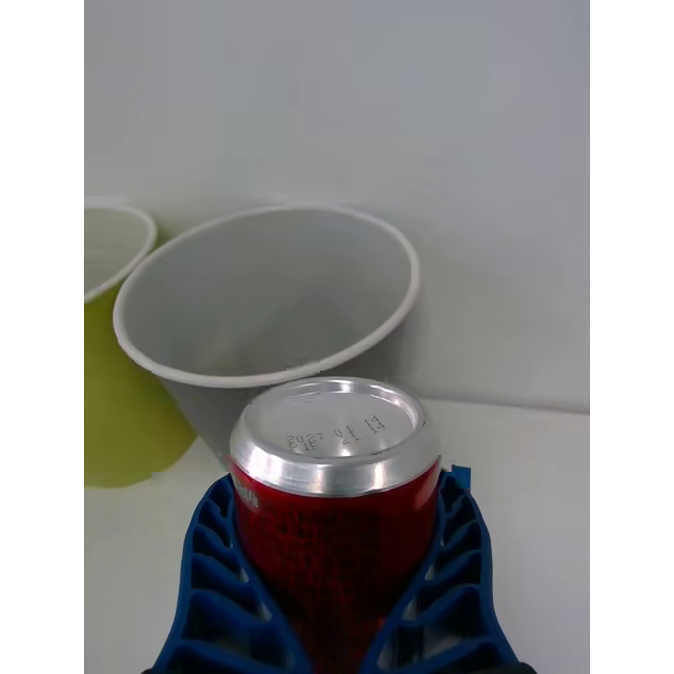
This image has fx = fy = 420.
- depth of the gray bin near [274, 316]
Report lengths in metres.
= 0.420
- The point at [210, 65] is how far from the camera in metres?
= 0.293
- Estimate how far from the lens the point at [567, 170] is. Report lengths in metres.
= 0.290
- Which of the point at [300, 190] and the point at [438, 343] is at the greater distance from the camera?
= point at [438, 343]
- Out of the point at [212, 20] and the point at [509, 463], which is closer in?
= point at [212, 20]
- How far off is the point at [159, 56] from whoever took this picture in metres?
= 0.297
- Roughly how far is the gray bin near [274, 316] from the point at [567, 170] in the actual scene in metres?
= 0.278
